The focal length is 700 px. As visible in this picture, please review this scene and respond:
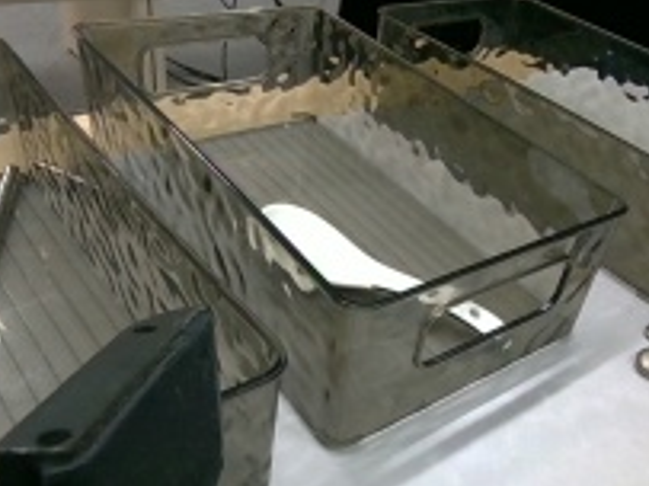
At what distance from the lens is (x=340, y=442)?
0.878ft

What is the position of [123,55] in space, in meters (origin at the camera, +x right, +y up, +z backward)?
(-0.109, 0.103, -0.414)

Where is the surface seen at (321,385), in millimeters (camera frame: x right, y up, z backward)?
(-1, -53, -256)

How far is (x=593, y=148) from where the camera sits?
36.8 centimetres

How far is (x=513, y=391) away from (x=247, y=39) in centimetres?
27.7

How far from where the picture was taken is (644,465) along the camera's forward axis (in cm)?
27.2

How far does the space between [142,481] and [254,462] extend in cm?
14.8

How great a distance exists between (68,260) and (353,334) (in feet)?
0.574

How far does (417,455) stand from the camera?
270 mm

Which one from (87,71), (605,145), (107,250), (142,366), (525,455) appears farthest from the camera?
(87,71)

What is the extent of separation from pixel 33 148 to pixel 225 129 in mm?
129

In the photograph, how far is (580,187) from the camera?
31.6 centimetres

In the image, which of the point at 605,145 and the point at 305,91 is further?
the point at 305,91

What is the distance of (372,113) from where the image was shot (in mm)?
442

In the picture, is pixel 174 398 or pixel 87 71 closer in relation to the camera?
pixel 174 398

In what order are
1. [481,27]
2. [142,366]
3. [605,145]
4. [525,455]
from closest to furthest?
[142,366] < [525,455] < [605,145] < [481,27]

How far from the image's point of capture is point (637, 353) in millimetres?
325

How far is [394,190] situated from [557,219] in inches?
4.86

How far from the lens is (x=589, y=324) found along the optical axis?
345 millimetres

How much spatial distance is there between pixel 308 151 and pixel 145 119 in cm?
14.3

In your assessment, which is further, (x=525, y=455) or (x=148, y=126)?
(x=148, y=126)

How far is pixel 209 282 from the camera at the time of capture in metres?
0.233

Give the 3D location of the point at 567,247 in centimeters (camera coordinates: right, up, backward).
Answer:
(10.1, -0.2, -27.9)
